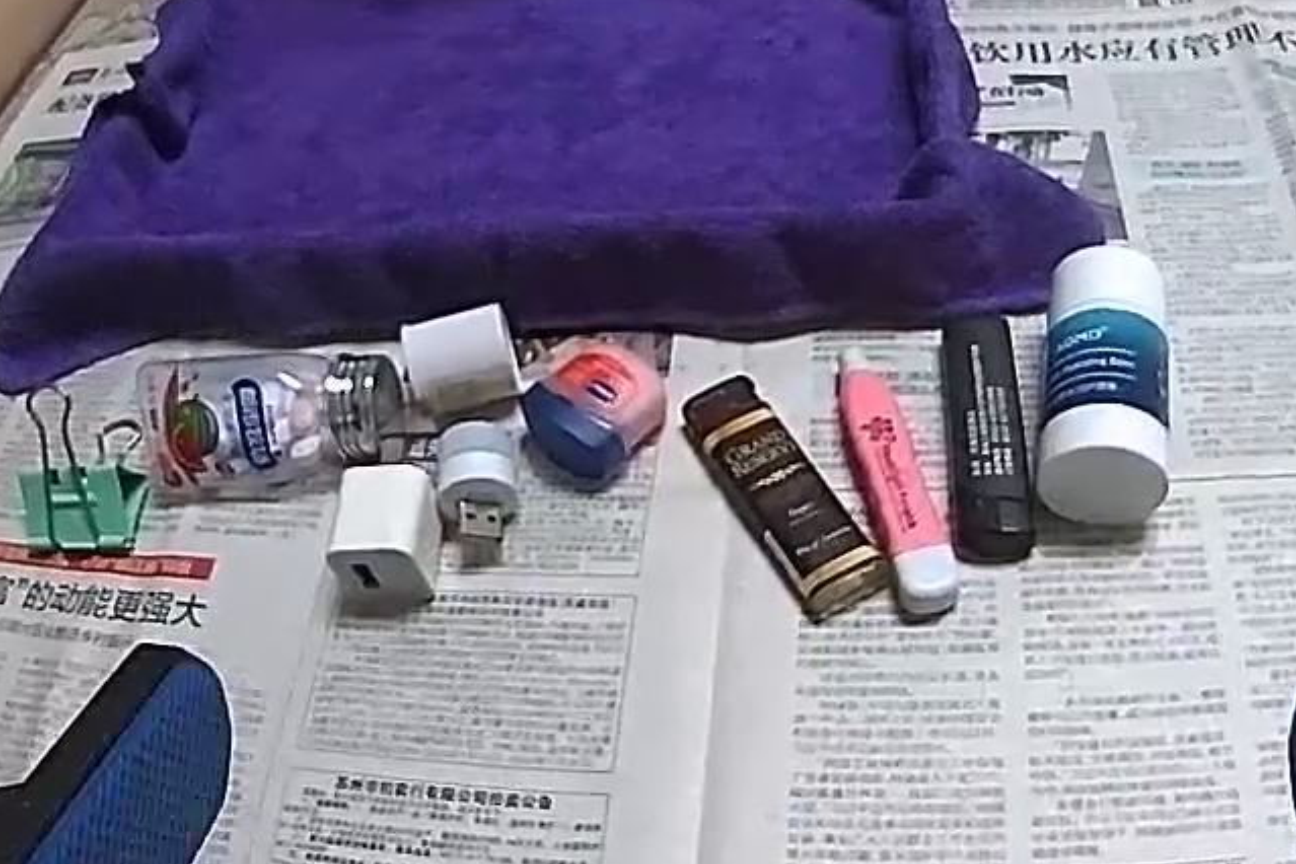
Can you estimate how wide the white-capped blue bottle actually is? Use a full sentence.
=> To fit around the white-capped blue bottle, the fingers should spread 0.034 metres.
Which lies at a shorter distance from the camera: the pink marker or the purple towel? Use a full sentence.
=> When the pink marker and the purple towel are compared by distance to the camera, the closer is the pink marker.
